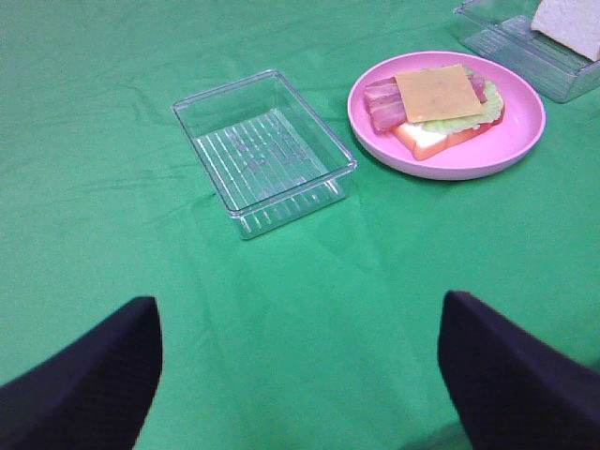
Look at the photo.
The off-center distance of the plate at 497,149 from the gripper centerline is 22.0 cm to the right.
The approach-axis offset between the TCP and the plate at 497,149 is 38.5 cm.
